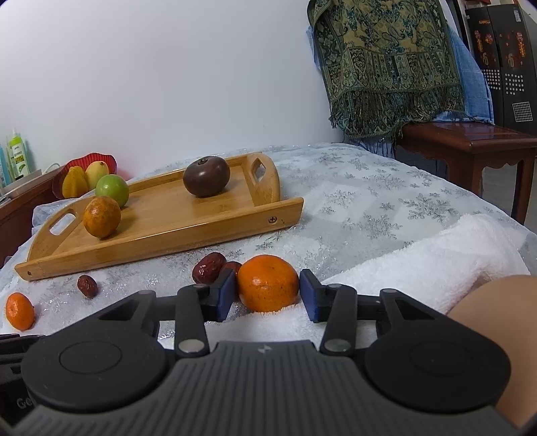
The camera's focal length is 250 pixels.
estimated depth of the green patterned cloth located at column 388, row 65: 63.5 cm
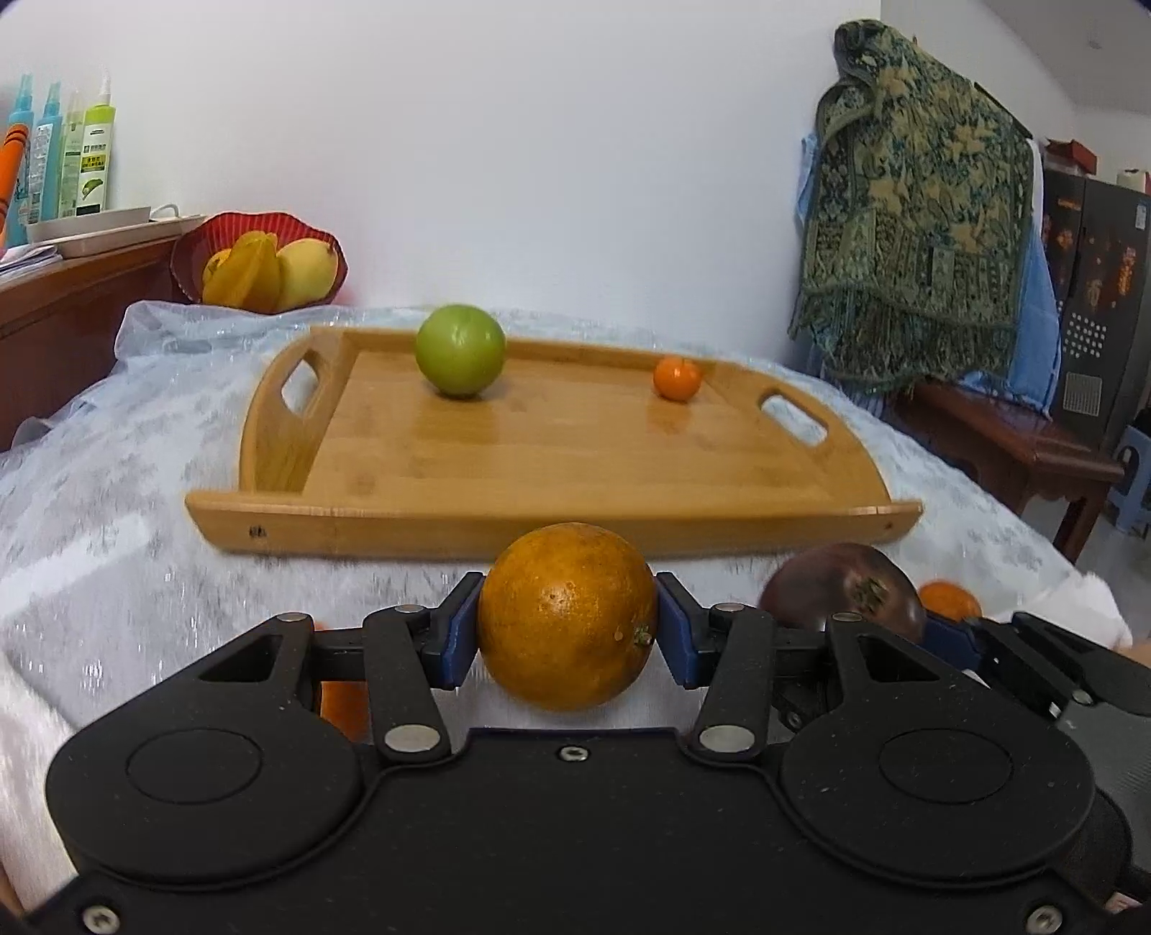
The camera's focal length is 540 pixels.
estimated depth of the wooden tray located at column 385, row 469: 25.8 cm
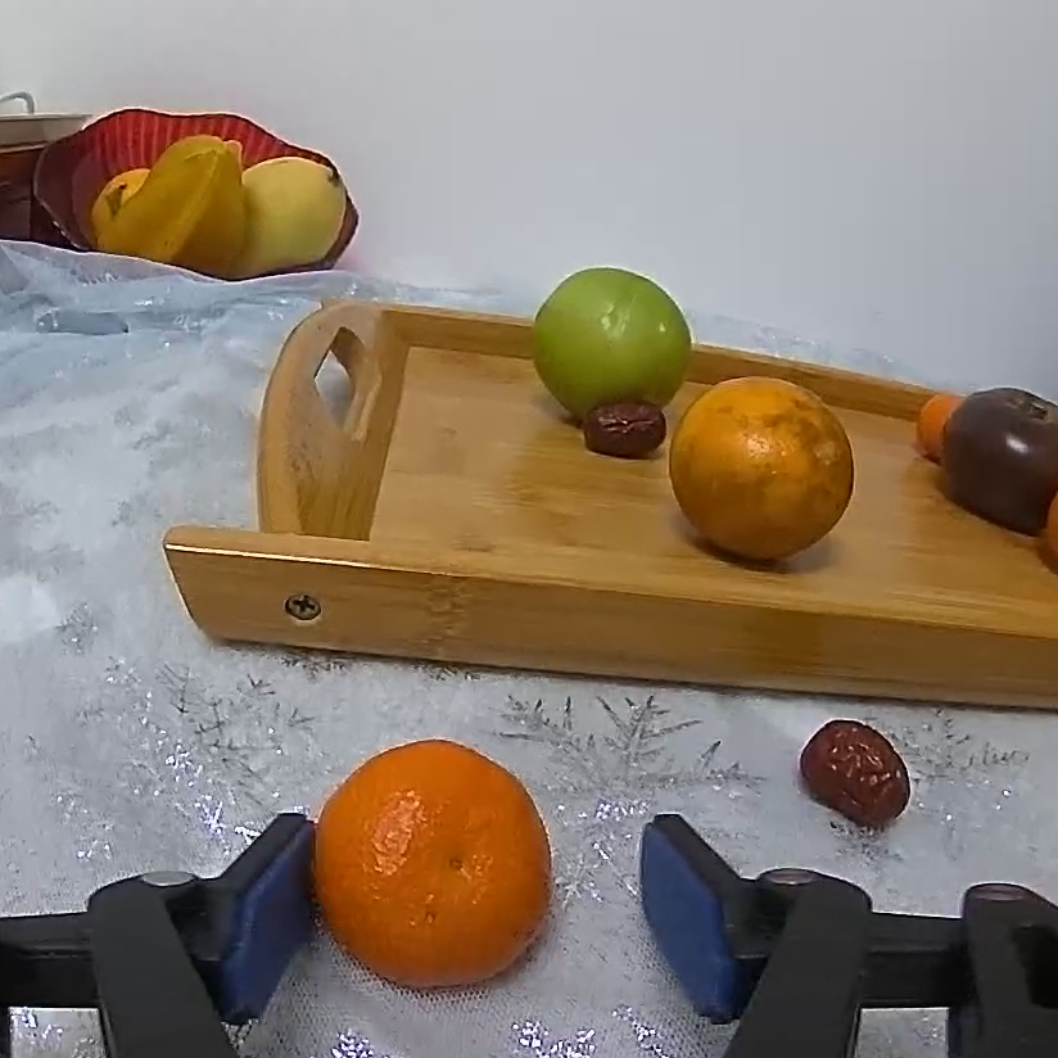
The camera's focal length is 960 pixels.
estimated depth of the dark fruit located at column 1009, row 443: 32.5 cm
